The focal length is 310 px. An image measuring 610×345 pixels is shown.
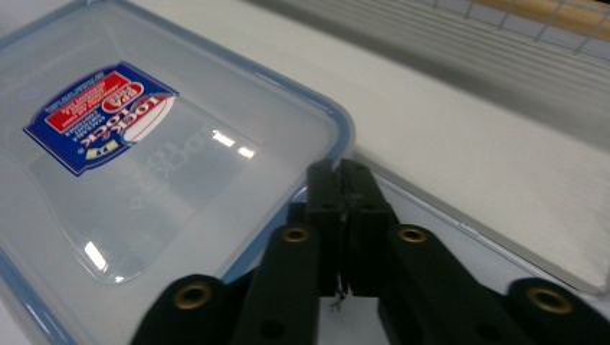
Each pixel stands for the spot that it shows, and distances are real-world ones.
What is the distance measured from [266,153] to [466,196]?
0.366ft

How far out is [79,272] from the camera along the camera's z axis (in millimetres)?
151

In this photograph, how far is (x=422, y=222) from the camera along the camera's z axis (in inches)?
6.68

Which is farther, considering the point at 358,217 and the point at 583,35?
the point at 583,35

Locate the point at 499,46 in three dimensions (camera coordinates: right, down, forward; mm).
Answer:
(137, -88, 218)

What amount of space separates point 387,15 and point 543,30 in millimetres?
113

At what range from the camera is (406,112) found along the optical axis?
19.4 cm

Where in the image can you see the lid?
(144, 157)

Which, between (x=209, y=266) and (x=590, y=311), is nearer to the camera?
(x=590, y=311)

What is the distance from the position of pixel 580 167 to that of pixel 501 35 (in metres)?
0.114

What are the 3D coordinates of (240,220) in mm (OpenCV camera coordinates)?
(-34, 26, 167)

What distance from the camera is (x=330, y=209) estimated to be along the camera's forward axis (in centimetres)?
8.0

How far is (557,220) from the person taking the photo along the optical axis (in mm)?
153

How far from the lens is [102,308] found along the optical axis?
0.456ft

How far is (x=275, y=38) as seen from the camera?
240mm

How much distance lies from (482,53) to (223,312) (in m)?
0.237

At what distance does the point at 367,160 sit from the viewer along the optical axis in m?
0.180

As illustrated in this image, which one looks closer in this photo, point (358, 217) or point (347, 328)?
point (358, 217)
